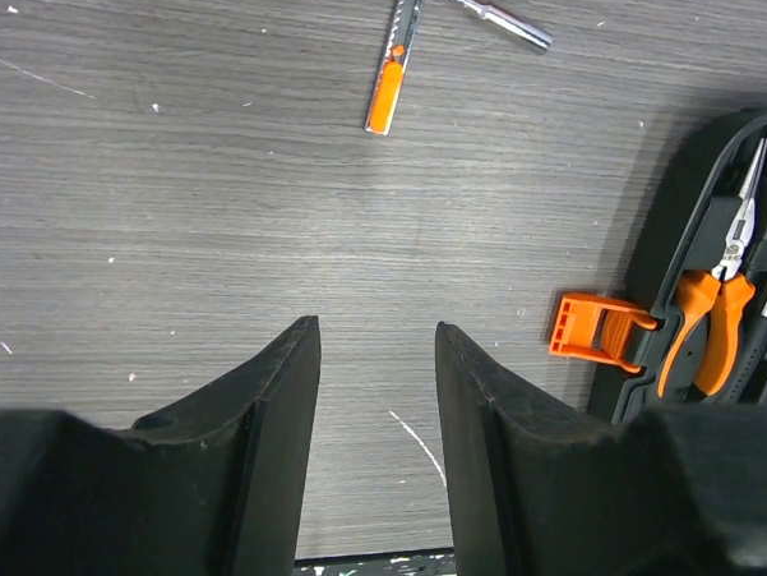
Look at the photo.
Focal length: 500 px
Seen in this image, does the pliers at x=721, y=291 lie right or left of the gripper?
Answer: right
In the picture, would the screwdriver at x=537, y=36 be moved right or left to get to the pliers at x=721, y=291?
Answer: right
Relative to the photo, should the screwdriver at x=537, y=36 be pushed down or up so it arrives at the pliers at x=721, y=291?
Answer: down
